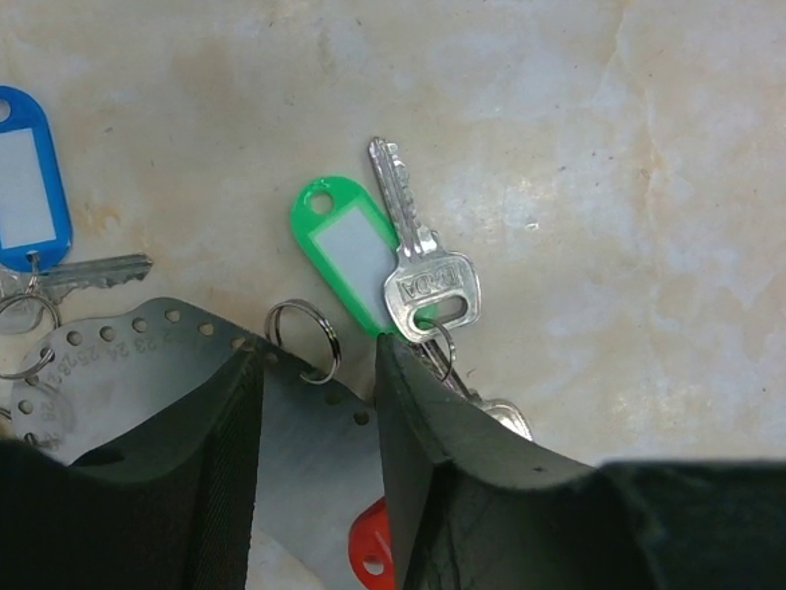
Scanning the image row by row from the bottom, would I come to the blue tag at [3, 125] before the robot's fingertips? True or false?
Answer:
false
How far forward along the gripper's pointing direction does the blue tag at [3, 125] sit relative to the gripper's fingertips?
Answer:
0.045m
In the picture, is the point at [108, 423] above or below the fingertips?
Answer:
below
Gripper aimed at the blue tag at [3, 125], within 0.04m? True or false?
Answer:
false
